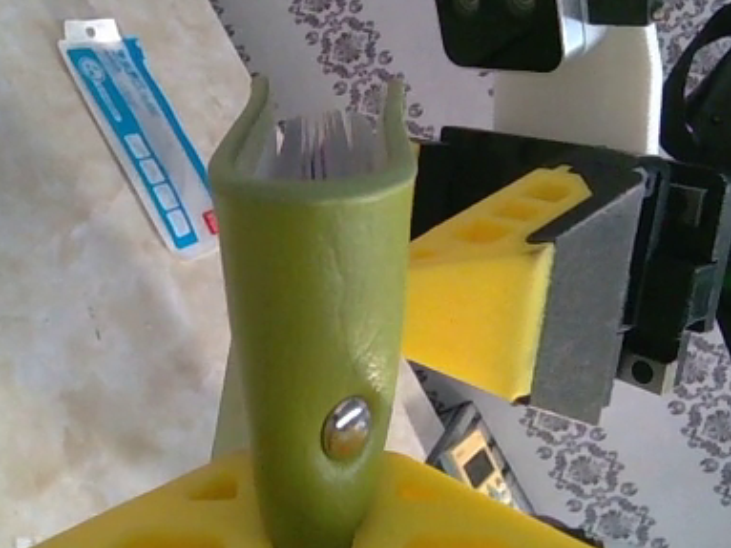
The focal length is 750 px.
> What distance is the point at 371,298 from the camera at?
2.5 in
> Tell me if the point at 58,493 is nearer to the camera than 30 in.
yes
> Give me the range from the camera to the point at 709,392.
27.6 in
